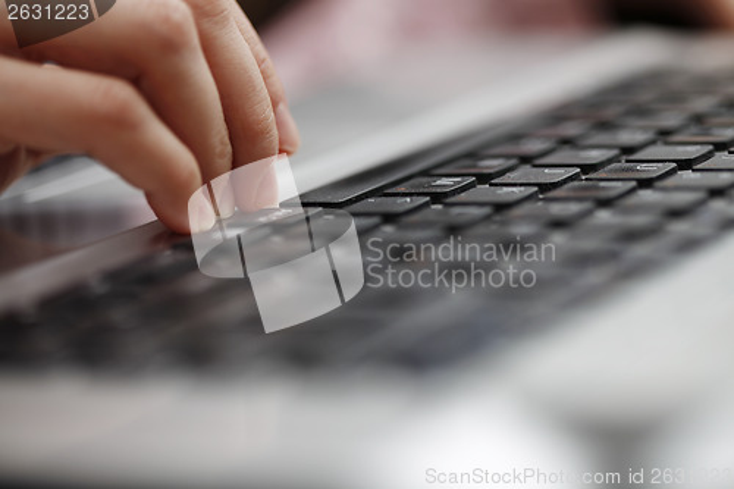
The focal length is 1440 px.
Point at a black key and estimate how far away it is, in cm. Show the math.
Position in the image: (615, 226)
Endpoints: (571, 231), (664, 223)
Span in pixels = √((664 - 571)² + (231 - 223)²) = 93 px
True span ≈ 1.6 cm
Distance = focal length × true span / span in pixels = 1440 × 1.6 / 93 = 24.8 cm
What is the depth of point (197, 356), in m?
0.212
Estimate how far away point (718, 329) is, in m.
0.208
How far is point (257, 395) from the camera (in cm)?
20.0
